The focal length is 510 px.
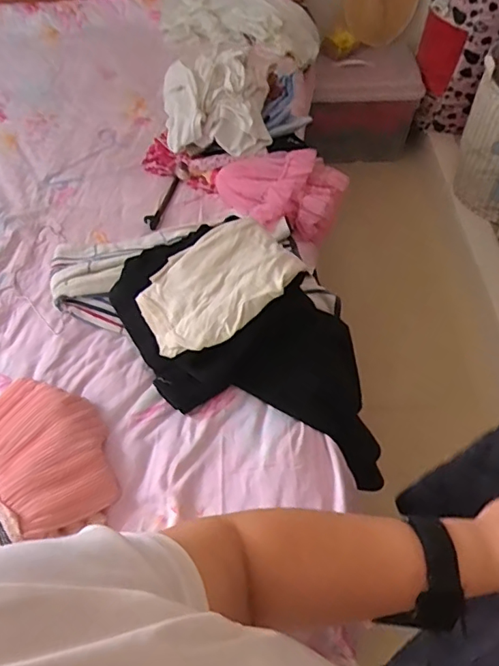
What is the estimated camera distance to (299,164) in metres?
1.208

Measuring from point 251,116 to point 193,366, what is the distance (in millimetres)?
665

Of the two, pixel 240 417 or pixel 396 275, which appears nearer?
pixel 240 417

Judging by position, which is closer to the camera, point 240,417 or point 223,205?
point 240,417

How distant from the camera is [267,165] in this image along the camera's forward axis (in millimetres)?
1247

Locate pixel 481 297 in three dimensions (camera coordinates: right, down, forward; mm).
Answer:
(707, -107, 1547)

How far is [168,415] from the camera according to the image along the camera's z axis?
37.47 inches

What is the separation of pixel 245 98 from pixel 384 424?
102.8 centimetres

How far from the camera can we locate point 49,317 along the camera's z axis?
3.563 feet

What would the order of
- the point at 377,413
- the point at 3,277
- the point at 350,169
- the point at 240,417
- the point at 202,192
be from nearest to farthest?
1. the point at 240,417
2. the point at 3,277
3. the point at 202,192
4. the point at 377,413
5. the point at 350,169

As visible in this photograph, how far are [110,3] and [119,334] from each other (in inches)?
53.39

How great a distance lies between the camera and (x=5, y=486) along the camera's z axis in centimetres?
81.3

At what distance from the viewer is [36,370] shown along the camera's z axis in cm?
102.2

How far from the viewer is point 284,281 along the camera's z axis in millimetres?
924

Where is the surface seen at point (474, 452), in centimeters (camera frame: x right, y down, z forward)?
(33.0, 17.4, 74.4)

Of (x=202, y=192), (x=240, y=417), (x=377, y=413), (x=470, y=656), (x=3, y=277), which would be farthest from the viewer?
(x=377, y=413)

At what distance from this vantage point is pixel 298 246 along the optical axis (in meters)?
1.190

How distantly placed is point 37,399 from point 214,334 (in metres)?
0.351

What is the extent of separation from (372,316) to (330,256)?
24.1 centimetres

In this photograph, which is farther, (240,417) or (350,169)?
(350,169)

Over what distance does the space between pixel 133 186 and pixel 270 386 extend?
2.337 feet

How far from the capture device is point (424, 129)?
2.074m

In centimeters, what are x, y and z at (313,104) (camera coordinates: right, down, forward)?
(22.8, -80.9, 179.8)
